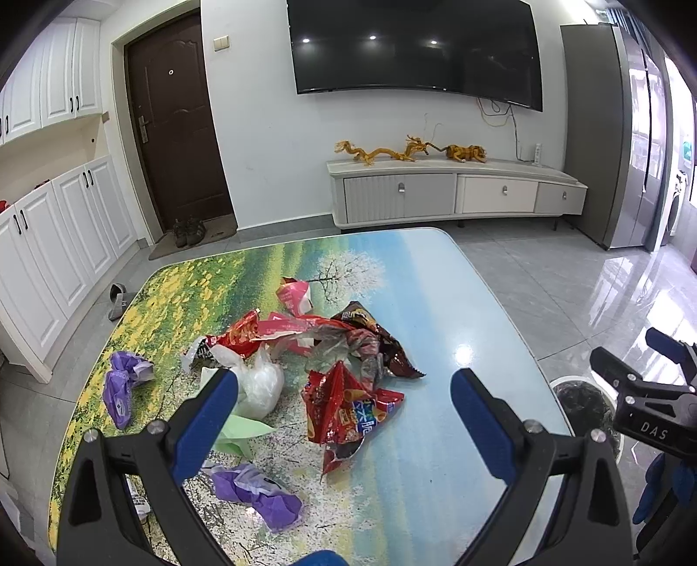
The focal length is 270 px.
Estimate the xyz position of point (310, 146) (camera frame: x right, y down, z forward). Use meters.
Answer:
(-0.188, -0.798, 1.292)

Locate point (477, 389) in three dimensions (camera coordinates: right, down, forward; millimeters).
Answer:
(48, 35, 85)

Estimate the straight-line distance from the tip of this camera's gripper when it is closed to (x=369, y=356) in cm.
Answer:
9.3

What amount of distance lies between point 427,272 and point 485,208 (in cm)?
125.6

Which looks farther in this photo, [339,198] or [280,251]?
[339,198]

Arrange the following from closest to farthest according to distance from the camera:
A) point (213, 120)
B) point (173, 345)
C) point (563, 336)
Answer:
point (173, 345) → point (563, 336) → point (213, 120)

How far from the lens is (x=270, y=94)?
107.7 centimetres

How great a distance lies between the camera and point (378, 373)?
21.5 cm

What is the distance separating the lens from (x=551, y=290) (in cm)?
97.1

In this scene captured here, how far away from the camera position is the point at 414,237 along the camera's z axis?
438mm

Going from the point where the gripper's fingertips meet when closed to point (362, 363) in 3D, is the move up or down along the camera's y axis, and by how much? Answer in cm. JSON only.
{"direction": "down", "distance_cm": 2.4}

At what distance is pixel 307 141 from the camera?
1.271 m

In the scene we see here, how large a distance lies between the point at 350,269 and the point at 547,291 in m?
1.087

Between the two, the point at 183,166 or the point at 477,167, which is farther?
the point at 183,166

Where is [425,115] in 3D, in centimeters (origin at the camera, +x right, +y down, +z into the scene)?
(45.5, -100.6, 121.4)

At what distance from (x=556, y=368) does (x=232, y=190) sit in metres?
1.782

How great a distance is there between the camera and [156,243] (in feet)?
6.169

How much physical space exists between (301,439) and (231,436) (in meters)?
0.066

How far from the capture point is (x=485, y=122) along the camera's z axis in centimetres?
123.4

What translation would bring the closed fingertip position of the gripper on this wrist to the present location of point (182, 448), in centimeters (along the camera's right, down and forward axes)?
(-4.8, 1.1, -7.2)

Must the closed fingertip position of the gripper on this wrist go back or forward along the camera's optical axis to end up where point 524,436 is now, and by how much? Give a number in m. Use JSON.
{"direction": "back", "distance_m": 0.073}

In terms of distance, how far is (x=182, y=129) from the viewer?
155.7 cm

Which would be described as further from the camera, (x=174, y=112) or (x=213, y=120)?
(x=174, y=112)

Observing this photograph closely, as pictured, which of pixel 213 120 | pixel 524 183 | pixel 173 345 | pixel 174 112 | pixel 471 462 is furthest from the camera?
pixel 174 112

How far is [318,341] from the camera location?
250 millimetres

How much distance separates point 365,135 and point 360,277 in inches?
49.01

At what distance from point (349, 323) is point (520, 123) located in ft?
6.260
